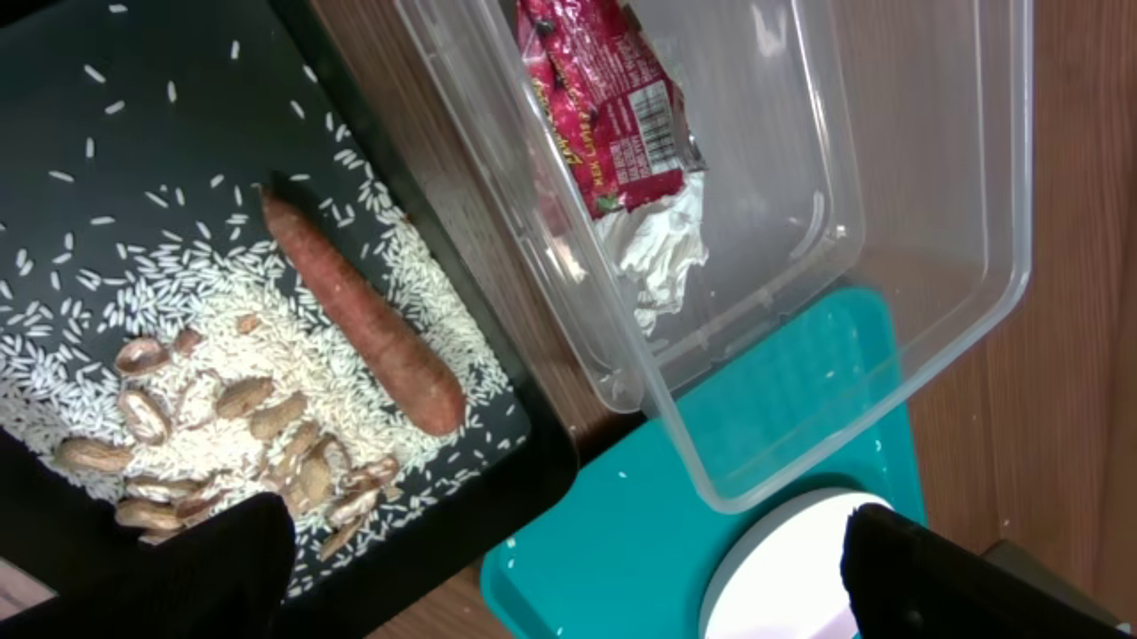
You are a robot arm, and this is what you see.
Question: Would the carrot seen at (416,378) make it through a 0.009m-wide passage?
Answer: No

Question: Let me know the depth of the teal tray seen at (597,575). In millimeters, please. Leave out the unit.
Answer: 365

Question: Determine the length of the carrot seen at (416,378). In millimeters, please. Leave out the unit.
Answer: 119

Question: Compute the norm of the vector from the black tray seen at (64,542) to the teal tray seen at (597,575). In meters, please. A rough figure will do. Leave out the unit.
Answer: 0.27

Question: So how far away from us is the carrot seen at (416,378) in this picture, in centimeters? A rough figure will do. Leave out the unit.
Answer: 25

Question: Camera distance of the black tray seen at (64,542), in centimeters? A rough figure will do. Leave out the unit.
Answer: 23

